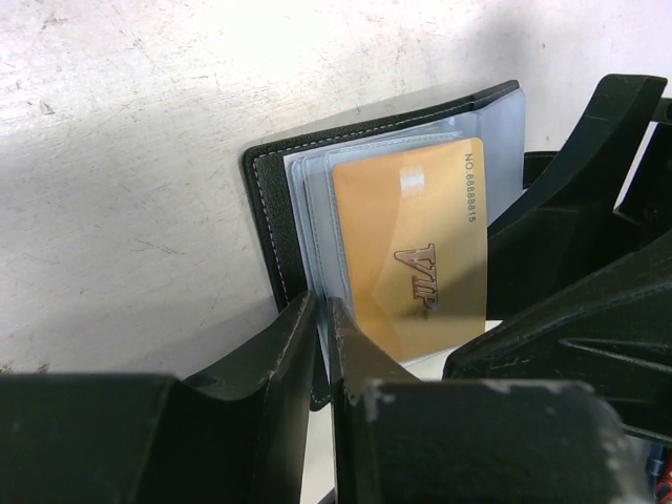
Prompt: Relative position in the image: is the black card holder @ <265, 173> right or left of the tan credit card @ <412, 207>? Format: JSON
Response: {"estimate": "left"}

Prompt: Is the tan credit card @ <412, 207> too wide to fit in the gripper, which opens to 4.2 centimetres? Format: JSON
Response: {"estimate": true}

